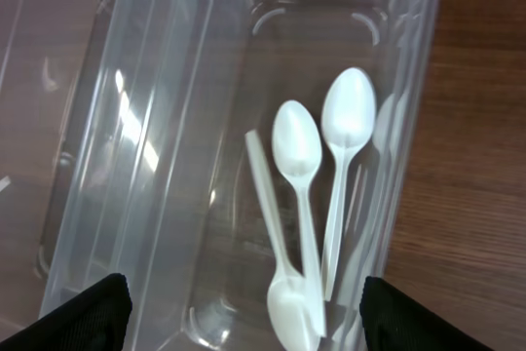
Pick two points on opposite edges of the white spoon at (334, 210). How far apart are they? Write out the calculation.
Actual span ≈ 16.2 cm
Endpoints: (324, 289), (355, 68)
Apparent span = sqrt((355 - 324)^2 + (289 - 68)^2) = 223 px
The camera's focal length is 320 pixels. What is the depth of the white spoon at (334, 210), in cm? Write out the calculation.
Depth = focal length * actual span / apparent span = 320 * 16.2 / 223 = 23.2 cm
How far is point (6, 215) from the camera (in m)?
0.321
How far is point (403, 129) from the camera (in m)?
0.233
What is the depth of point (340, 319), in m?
0.232
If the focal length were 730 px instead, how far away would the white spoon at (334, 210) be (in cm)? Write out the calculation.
Depth = focal length * actual span / apparent span = 730 * 16.2 / 223 = 53.0 cm
